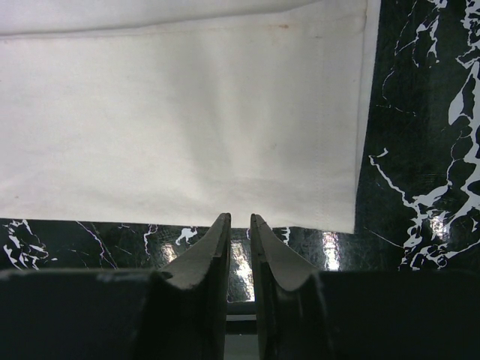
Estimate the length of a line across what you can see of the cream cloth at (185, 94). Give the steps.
Real span ≈ 13.0 cm
Opposite edges: (185, 21), (185, 224)
Apparent span = 224 − 21 = 203 px
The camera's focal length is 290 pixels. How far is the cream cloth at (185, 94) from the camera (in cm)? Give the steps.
Distance from the camera = focal length × real span ÷ apparent span = 290 × 13.0 ÷ 203 = 18.6 cm
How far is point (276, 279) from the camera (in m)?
0.073
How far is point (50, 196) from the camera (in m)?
0.219
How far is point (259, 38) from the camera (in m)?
0.145
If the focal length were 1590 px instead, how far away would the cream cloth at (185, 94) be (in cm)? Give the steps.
Distance from the camera = focal length × real span ÷ apparent span = 1590 × 13.0 ÷ 203 = 101.8 cm
